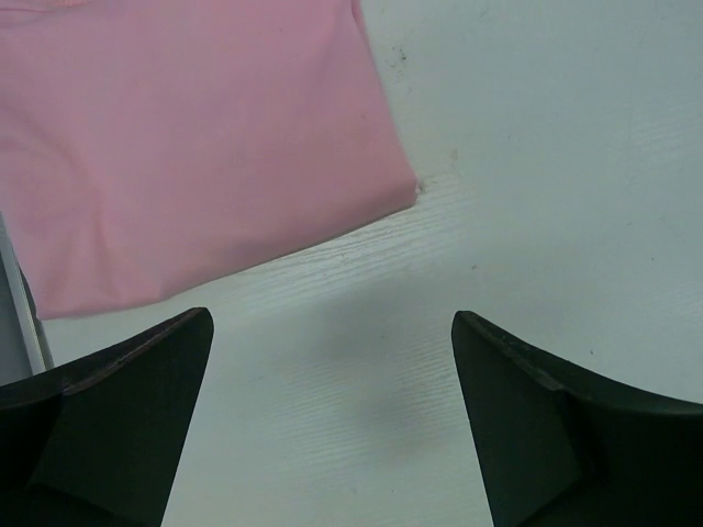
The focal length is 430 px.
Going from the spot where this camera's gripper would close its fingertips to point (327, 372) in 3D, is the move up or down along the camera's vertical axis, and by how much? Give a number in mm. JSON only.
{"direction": "down", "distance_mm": 51}

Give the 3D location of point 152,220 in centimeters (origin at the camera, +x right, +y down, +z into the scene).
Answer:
(-13.0, -3.4, 28.5)

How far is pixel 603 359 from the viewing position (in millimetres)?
273

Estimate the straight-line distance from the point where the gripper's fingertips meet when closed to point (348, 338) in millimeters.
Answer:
136

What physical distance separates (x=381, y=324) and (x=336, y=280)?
0.041m

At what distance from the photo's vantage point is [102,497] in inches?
3.37

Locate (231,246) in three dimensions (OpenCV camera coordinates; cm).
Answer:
(-7.6, -1.6, 28.3)

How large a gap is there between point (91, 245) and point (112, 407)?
0.232 metres

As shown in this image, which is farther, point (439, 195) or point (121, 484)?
point (439, 195)

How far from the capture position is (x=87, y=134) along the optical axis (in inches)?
11.40

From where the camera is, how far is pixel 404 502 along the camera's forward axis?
0.281 m

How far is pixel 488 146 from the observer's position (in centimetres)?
27.7

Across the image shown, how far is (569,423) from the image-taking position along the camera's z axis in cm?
7.4

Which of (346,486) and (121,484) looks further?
(346,486)

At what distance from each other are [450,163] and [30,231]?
0.923 feet

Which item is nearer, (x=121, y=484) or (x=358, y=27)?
(x=121, y=484)

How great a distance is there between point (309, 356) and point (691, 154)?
277 millimetres

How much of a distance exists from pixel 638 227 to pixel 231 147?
10.51 inches

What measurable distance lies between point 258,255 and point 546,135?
0.664 feet

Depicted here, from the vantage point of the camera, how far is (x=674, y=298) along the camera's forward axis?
0.270 metres

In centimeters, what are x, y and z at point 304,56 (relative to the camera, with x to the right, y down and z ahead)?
(-2.7, -13.6, 27.1)

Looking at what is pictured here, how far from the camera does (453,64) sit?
10.95 inches

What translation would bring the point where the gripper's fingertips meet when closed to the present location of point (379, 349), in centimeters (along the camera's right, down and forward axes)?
(2.7, 3.5, 13.2)

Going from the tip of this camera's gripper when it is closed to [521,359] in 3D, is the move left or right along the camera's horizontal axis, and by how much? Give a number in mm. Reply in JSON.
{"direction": "right", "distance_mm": 45}

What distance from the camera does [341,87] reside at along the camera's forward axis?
0.897 feet
